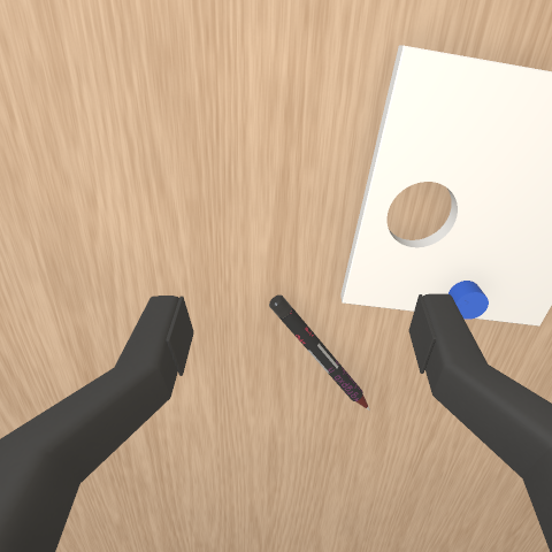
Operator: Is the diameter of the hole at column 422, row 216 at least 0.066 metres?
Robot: No
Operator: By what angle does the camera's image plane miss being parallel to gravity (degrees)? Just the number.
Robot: 59
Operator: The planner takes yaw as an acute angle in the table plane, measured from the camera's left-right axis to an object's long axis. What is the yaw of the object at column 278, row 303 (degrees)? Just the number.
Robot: 54
